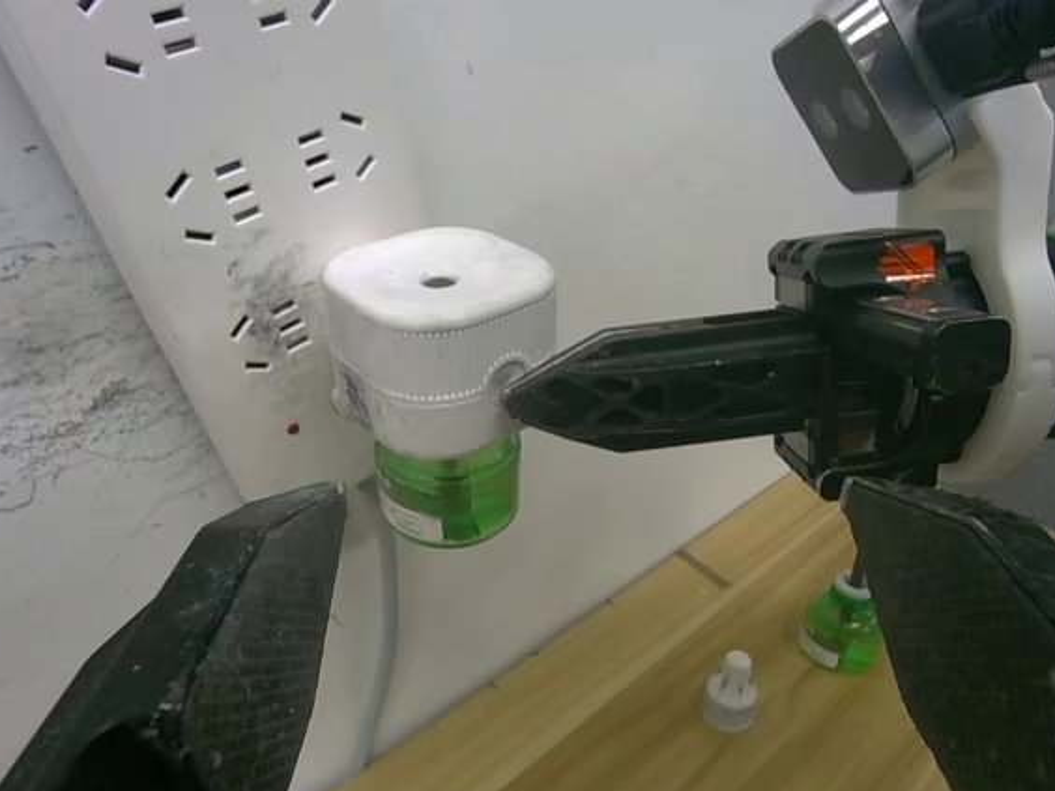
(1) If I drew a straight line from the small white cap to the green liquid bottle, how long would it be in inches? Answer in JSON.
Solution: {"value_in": 9.2}
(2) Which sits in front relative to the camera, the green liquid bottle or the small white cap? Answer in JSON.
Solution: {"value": "green liquid bottle"}
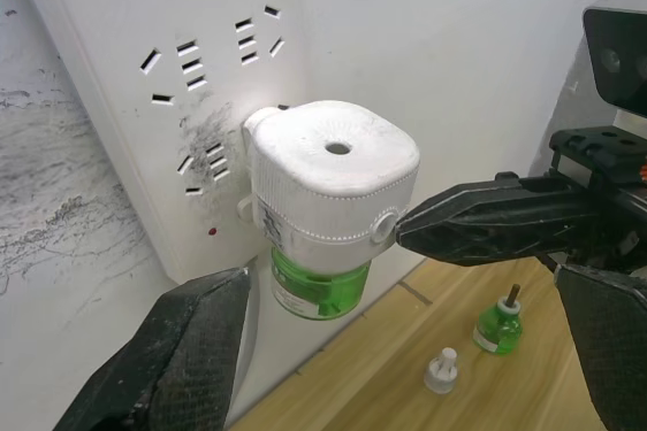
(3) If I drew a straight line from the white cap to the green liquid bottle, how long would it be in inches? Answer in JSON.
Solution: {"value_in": 9.3}
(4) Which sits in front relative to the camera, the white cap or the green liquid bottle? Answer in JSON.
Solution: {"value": "green liquid bottle"}
